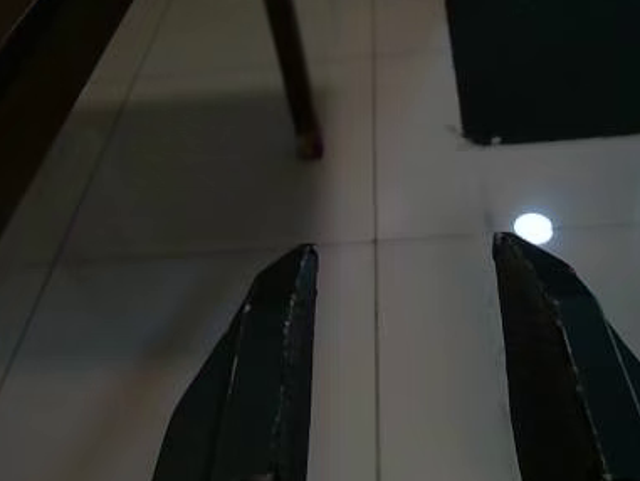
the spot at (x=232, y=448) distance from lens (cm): 7.2
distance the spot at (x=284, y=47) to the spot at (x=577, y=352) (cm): 105.0
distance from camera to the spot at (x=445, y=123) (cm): 124.3
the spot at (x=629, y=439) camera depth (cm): 7.1
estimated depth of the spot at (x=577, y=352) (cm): 7.9
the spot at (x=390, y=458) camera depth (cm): 83.4
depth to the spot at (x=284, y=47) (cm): 107.7
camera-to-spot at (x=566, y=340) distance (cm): 8.1
